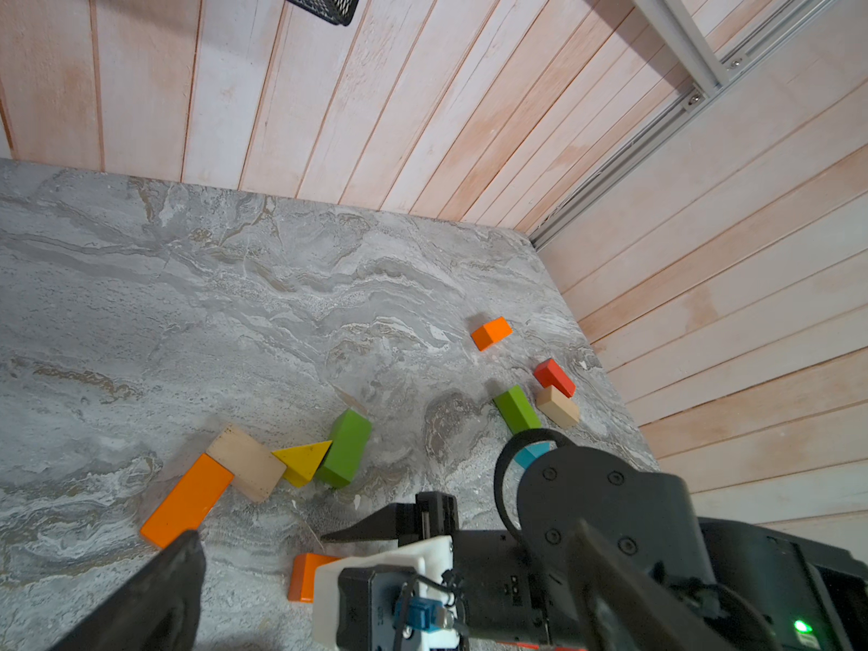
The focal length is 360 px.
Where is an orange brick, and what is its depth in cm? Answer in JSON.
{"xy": [182, 511], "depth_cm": 25.1}
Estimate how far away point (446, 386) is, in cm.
47.4
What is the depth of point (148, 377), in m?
0.305
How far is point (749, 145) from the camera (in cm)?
59.3
